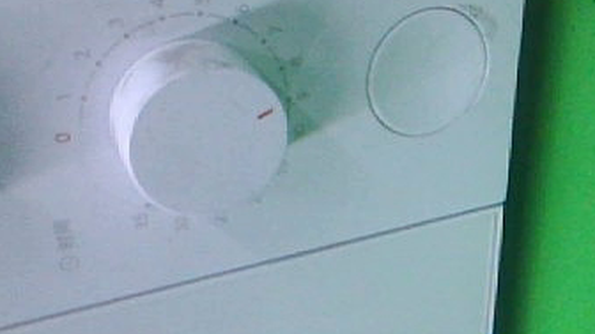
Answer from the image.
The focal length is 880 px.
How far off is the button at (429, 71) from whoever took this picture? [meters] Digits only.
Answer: 0.226
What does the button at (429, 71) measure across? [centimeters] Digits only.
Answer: 3.4
